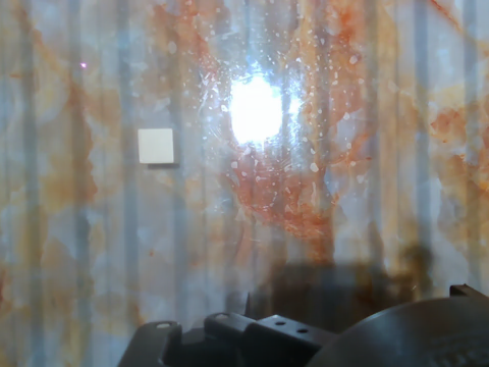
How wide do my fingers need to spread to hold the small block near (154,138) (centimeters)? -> Approximately 3.0 cm.
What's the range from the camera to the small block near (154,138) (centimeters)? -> Maybe 39.9 cm.
